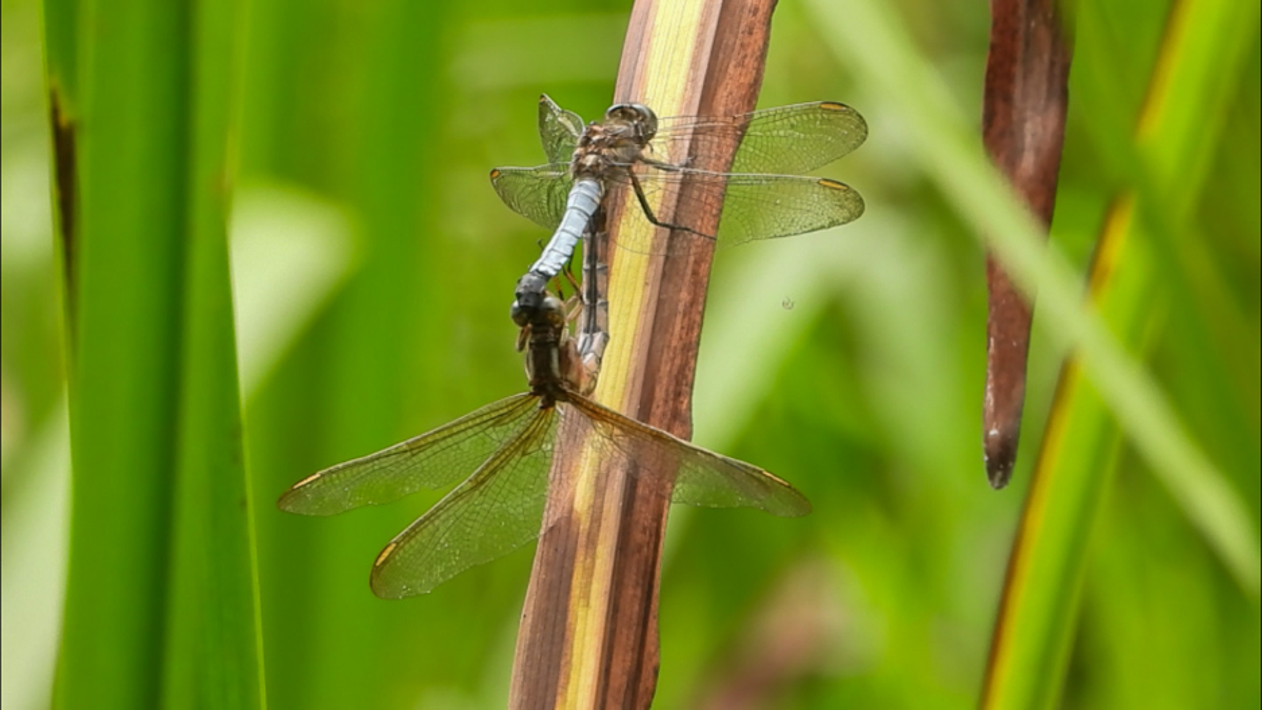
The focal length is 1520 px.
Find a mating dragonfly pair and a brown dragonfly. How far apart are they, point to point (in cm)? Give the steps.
Mating dragonfly pair: pixel (570, 367), depth ≈ 18.9 cm
Brown dragonfly: pixel (521, 468), depth ≈ 19.4 cm
Offset in the image plane ≈ 1.4 cm
Depth offset = 19.4 - 18.9 = 0.5 cm
Distance = √(offset in the image plane² + depth offset²) = √(1.4² + 0.5²) = 1.5 cm
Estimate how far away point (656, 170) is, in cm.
19.1
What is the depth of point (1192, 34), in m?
0.183
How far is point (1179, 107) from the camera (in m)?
0.188
